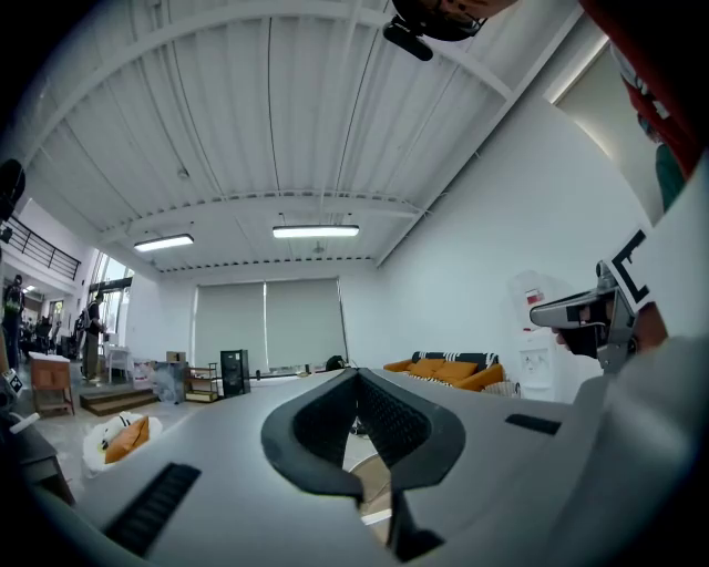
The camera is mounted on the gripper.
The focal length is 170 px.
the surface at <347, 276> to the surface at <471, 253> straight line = 2.66 meters.
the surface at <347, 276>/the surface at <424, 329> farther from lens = The surface at <347, 276>.
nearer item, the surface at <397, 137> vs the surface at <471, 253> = The surface at <397, 137>.
